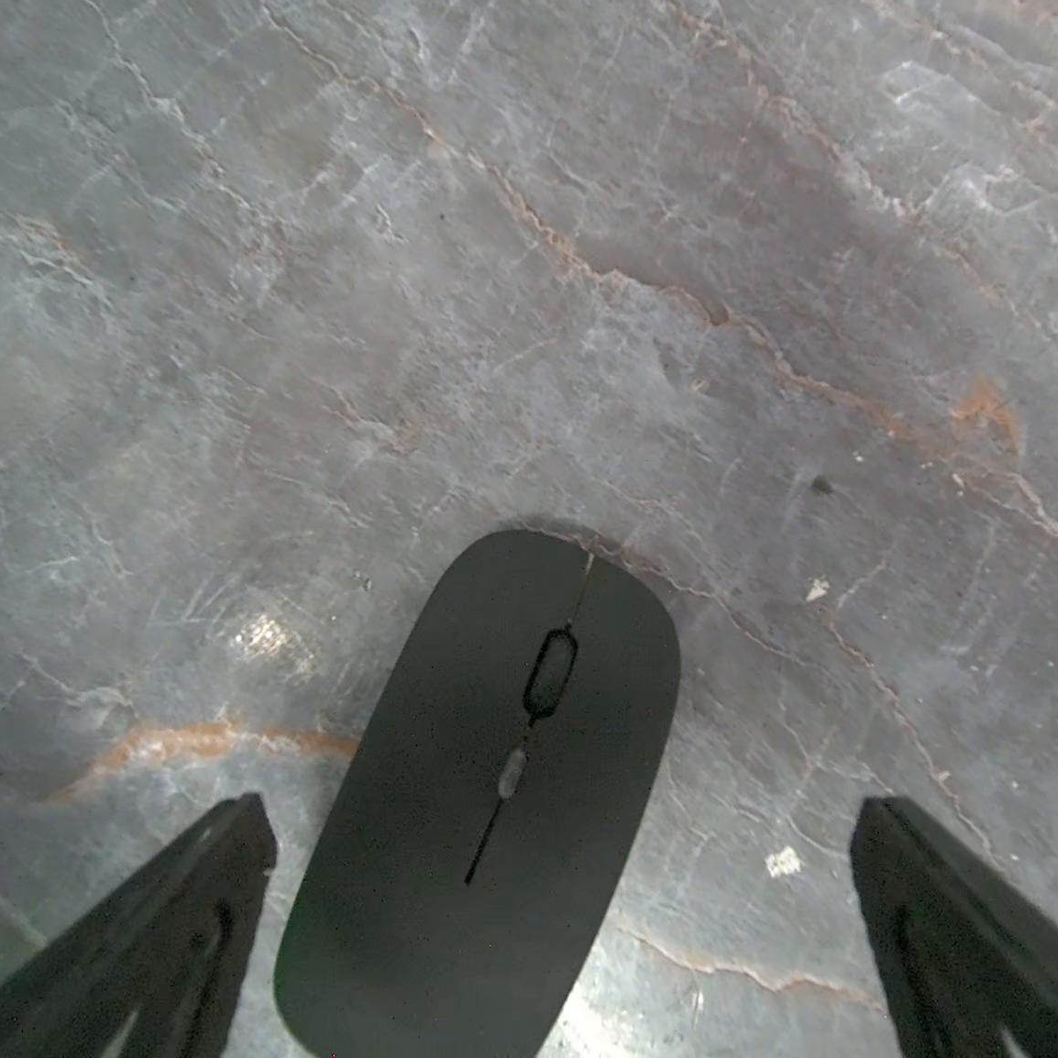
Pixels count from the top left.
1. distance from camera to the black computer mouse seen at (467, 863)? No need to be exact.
12 centimeters
